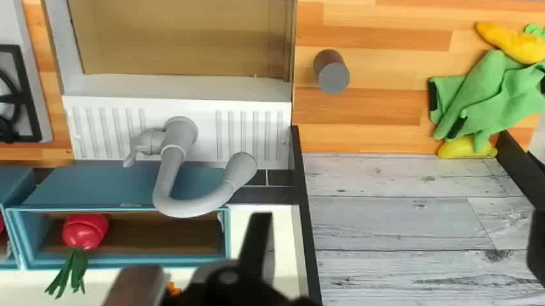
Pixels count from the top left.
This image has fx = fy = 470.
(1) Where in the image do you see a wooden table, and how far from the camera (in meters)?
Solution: (389, 105), 0.707 m
